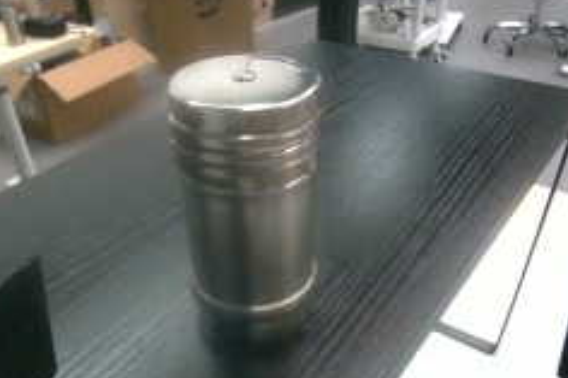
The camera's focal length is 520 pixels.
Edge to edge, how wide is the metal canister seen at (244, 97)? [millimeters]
35mm

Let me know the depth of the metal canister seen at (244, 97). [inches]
5.0in

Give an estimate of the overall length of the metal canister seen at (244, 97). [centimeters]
8.2cm

